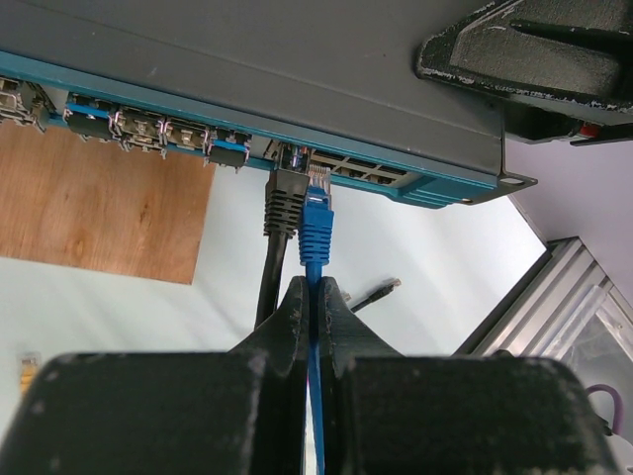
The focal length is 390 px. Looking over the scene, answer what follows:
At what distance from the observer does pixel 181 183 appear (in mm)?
405

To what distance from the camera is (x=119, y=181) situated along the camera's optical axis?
1.268 feet

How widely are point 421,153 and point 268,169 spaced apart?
0.065m

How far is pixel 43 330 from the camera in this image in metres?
0.354

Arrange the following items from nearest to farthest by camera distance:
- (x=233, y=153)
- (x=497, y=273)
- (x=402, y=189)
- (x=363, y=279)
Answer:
1. (x=233, y=153)
2. (x=402, y=189)
3. (x=363, y=279)
4. (x=497, y=273)

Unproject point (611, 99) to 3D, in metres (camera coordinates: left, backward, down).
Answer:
(-0.106, -0.139, -0.051)

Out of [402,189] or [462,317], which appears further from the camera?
[462,317]

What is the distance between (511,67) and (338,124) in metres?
0.068

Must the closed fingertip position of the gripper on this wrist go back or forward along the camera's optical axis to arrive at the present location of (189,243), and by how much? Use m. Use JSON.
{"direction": "forward", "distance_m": 0.247}

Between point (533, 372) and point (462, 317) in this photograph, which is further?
point (462, 317)

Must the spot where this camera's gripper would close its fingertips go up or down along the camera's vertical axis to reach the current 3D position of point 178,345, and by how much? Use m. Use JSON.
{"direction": "down", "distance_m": 0.088}

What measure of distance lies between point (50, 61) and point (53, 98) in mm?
24

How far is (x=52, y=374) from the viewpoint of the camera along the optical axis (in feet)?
0.111

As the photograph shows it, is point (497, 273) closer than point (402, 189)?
No

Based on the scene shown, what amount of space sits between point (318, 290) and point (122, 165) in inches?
13.49

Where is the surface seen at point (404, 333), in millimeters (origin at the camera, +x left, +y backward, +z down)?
(-101, -461, 112)

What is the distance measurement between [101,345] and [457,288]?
40.7 centimetres

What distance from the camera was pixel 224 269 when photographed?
0.412 metres

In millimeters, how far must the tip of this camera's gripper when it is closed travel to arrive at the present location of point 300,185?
39

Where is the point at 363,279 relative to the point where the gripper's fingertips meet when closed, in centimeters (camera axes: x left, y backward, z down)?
(-5.3, -30.7, 2.8)

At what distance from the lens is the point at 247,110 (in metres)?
0.126

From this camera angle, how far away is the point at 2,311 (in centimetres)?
34.7

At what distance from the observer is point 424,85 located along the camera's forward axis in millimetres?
149

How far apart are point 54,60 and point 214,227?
31.3cm

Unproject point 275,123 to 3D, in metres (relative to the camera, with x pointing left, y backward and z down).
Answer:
(0.015, -0.128, -0.039)

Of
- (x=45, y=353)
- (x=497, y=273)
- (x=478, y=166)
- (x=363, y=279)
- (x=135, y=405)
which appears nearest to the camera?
(x=135, y=405)

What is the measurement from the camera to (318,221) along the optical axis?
0.145 metres
